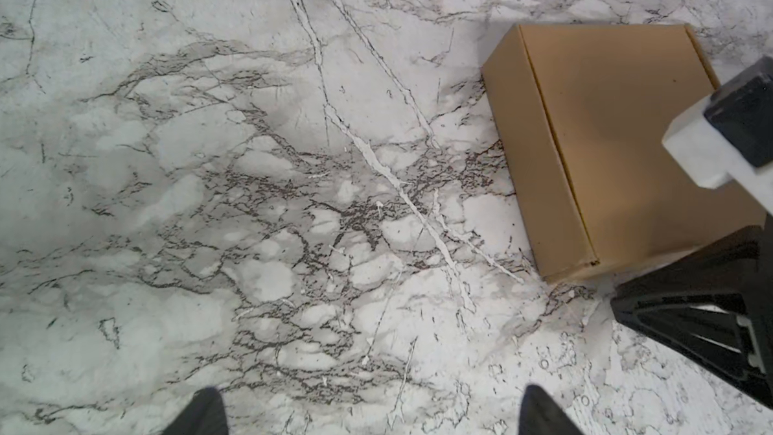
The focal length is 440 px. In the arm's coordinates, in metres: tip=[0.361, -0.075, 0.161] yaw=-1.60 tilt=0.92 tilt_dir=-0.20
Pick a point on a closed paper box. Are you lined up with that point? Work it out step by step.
Closed paper box: at (617, 148)
Spot straight below the gripper: (302, 386)
Error right in the image ≈ 0.176 m
Error up in the image ≈ 0.120 m
Image right, in the arm's axes = (cos(yaw), sin(yaw)) = (cos(-1.60), sin(-1.60)) = (-0.029, -1.000)
Image up, in the arm's axes = (-sin(yaw), cos(yaw)) = (1.000, -0.029)
Move = error right × image right + error up × image up = 0.176 × (-0.029, -1.000) + 0.120 × (1.000, -0.029) = (0.115, -0.179) m
New position = tip + move = (0.361, -0.075) + (0.115, -0.179) = (0.476, -0.254) m
Distance to move = √(0.115² + (-0.179)²) = 0.213 m
Lined up (within 0.02 m)? 0.213 ≥ 0.02, so no
